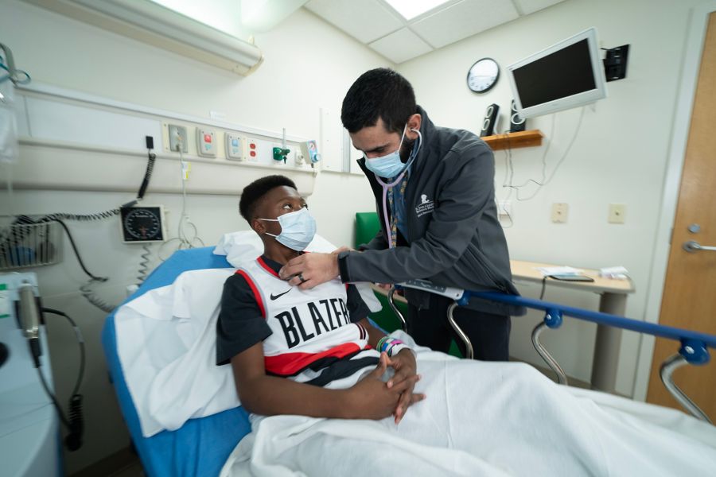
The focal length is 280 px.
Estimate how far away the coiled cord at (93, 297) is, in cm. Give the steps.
Edge pixels: (104, 277), (104, 312)
Actual size ≈ 16.3 cm
Size in the image = 312 - 277 = 35 px
Distance from the camera = focal length × actual size / size in the image = 280 × 16.3 / 35 = 130.4 cm
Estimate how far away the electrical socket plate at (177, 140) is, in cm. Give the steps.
Edge pixels: (177, 125), (179, 152)
Actual size ≈ 14.3 cm
Size in the image = √((179 - 177)² + (152 - 125)²) = 27 px
Distance from the camera = focal length × actual size / size in the image = 280 × 14.3 / 27 = 148.3 cm
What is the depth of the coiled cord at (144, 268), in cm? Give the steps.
Edge pixels: (146, 243), (140, 285)
Actual size ≈ 21.7 cm
Size in the image = √((146 - 140)² + (285 - 243)²) = 42 px
Distance from the camera = focal length × actual size / size in the image = 280 × 21.7 / 42 = 144.7 cm
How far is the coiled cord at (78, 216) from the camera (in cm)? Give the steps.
Edge pixels: (37, 220), (119, 213)
Actual size ≈ 37.0 cm
Size in the image = √((119 - 37)² + (220 - 213)²) = 82 px
Distance from the camera = focal length × actual size / size in the image = 280 × 37.0 / 82 = 126.3 cm
